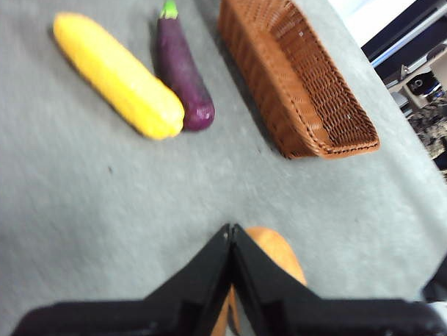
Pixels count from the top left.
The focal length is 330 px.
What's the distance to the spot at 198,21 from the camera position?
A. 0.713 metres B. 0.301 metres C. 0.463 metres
C
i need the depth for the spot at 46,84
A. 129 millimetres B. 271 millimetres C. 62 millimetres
B
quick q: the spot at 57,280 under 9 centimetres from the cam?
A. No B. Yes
A
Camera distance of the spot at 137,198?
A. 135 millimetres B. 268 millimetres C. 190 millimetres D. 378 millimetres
B
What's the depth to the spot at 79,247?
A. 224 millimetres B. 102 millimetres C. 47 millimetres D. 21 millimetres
A
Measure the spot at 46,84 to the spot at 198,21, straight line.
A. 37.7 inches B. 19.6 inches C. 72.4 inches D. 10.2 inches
D
